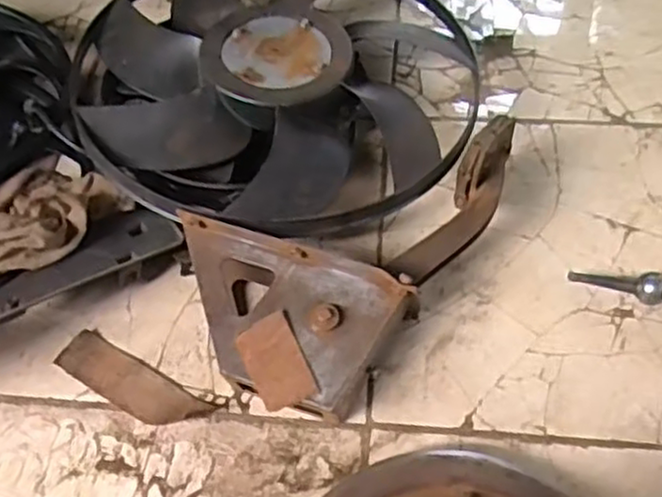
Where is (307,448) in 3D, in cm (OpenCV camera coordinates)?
(-2.2, 18.6, 68.1)

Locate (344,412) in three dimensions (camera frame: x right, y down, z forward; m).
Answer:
(0.013, 0.154, 0.686)

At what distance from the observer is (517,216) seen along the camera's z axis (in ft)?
2.63

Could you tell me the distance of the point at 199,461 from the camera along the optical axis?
67.4cm

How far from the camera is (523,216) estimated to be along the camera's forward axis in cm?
80.1

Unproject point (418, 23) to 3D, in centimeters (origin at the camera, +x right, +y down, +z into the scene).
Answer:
(11.6, -29.7, 96.6)

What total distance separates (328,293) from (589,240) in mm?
300

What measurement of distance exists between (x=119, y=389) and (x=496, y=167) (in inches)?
16.94

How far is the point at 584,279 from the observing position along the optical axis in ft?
2.42

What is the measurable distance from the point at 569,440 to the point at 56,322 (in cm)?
51.6

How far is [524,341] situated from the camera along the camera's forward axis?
0.73 m

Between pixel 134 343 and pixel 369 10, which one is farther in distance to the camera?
pixel 369 10

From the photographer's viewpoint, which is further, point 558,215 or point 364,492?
point 558,215

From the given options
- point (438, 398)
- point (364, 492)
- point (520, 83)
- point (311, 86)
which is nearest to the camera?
point (364, 492)

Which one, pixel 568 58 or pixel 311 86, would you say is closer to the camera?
pixel 311 86

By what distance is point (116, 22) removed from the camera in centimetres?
84.0

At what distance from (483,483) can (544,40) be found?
575mm

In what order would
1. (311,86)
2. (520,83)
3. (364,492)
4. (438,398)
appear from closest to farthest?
(364,492), (438,398), (311,86), (520,83)

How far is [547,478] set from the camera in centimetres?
65.3

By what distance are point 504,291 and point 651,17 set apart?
1.456 ft

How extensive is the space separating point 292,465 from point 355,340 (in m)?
0.13

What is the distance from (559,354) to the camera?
2.349ft

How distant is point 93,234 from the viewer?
0.73 metres
